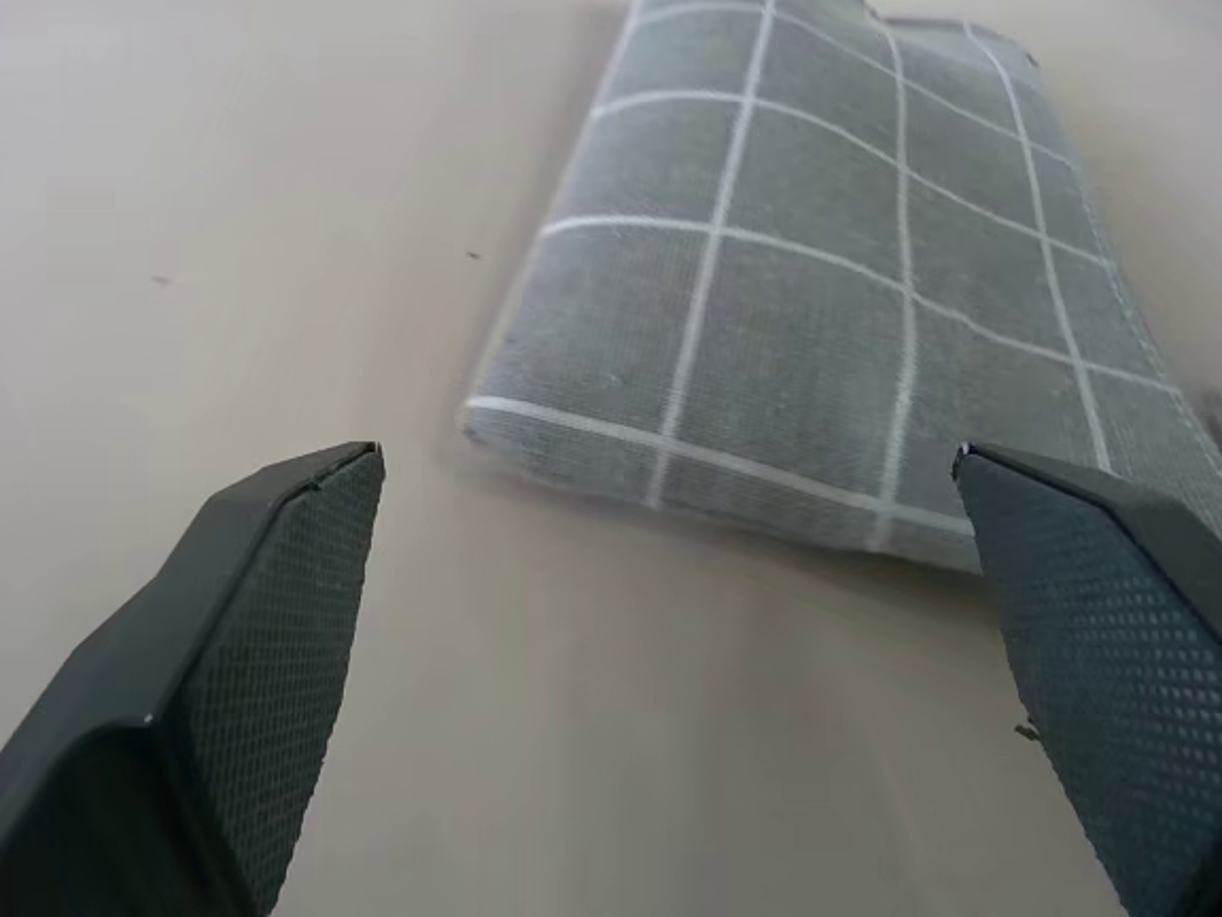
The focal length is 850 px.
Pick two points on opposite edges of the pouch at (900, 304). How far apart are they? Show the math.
Physical size ≈ 12.7 cm
Opposite edges: (570, 166), (1208, 434)
Apparent size = √((1208 - 570)² + (434 - 166)²) = 692 px
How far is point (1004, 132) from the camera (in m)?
0.20
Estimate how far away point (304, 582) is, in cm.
7.7
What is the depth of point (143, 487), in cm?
12.0
